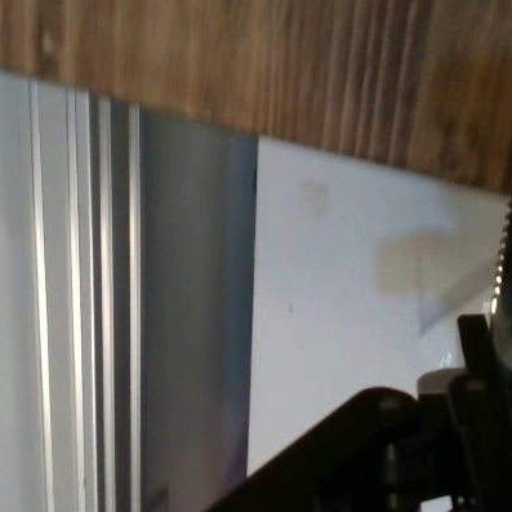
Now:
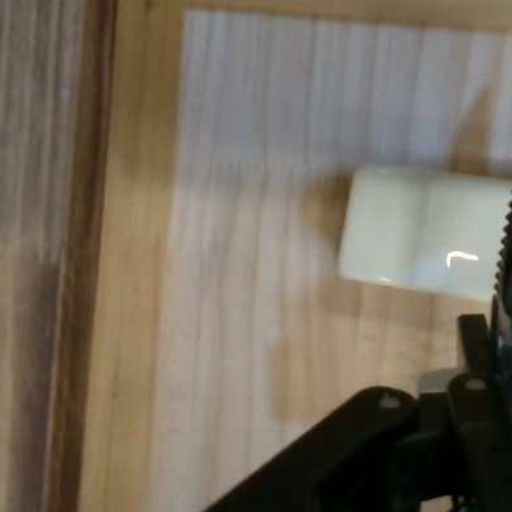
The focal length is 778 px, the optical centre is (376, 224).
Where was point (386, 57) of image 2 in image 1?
out of view
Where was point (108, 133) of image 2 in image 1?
out of view
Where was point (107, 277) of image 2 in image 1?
out of view
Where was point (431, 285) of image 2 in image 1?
out of view
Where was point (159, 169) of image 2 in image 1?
out of view
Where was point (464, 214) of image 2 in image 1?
out of view
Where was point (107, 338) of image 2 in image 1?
out of view
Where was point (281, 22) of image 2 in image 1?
out of view
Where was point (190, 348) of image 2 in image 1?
out of view
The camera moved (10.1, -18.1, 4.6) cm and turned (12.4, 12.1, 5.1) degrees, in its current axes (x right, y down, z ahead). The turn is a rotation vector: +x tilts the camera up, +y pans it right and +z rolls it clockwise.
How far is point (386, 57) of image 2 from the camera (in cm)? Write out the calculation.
Match in image 1: out of view, so can't triangulate
Depth: about 28.8 cm
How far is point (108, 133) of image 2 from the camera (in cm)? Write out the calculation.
Match in image 1: out of view, so can't triangulate
Depth: about 20.7 cm
